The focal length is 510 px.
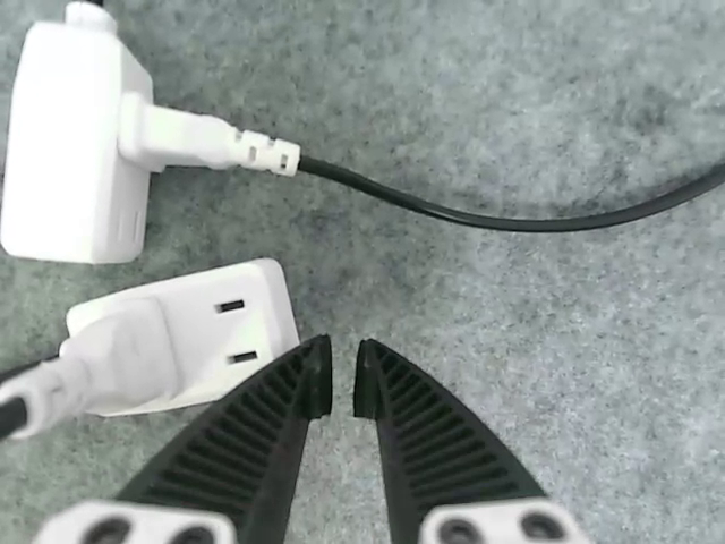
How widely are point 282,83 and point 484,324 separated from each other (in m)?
0.085

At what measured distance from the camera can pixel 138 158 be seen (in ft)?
0.370

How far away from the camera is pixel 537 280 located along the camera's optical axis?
5.57 inches

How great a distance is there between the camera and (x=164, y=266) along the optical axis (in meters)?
0.136

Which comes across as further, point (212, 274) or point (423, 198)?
point (423, 198)

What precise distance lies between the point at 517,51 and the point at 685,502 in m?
0.137

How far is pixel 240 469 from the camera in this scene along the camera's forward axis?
85mm

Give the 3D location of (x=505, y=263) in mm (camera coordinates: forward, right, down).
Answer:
(141, 36, -2)

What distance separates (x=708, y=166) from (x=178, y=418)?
0.529 ft

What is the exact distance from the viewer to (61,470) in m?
0.138

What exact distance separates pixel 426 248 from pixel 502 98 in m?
0.045

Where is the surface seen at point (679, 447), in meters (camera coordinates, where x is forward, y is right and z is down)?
(0.147, 0.088, 0.050)

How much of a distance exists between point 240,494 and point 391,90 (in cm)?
10.3

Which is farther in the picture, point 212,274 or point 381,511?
point 381,511

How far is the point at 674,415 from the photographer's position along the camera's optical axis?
0.480 feet

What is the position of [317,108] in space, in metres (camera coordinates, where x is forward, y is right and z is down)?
(0.135, -0.015, -0.043)

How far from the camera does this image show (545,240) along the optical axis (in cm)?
14.1

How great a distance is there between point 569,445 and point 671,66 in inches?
4.28

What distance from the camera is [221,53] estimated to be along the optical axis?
0.438 feet

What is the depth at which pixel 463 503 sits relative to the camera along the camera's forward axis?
80 millimetres
